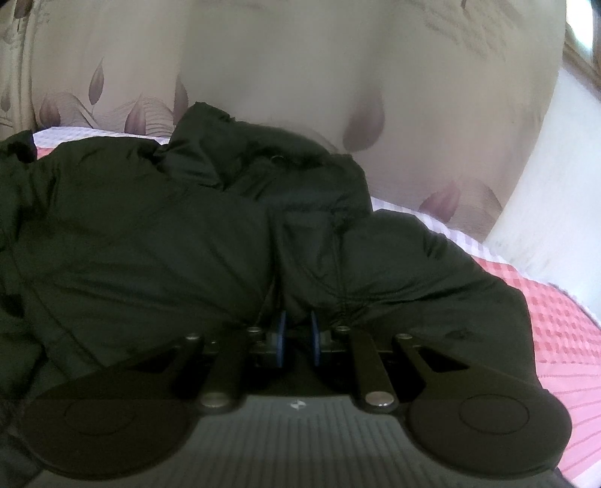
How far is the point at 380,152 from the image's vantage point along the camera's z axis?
1.000ft

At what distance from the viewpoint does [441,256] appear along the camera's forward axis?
210mm

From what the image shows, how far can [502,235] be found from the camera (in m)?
0.337

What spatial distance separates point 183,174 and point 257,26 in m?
0.213

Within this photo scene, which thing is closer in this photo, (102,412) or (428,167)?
(102,412)

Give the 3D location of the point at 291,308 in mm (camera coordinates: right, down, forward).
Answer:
(-5, 32, 162)

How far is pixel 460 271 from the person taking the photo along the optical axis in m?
0.198

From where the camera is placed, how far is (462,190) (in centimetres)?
31.2

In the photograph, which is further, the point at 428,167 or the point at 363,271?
the point at 428,167

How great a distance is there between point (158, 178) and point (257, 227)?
0.319ft

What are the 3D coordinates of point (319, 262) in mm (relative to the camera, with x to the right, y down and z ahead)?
(13, 6, 187)

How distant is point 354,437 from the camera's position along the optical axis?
0.044 m

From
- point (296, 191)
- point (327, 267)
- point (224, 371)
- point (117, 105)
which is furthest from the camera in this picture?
point (117, 105)

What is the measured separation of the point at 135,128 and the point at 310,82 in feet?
1.028

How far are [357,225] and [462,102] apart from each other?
8.07 inches

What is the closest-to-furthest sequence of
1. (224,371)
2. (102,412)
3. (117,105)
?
(102,412)
(224,371)
(117,105)

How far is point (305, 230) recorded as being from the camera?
203 mm

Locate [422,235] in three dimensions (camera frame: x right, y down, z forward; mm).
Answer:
(105, -16, 224)

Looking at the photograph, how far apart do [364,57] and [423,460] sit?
34.5cm

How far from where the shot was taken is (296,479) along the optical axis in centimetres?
3.4

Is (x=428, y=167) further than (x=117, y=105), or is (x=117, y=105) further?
(x=117, y=105)

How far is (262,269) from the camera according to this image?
0.171 metres

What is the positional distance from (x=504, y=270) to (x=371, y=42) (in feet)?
1.091
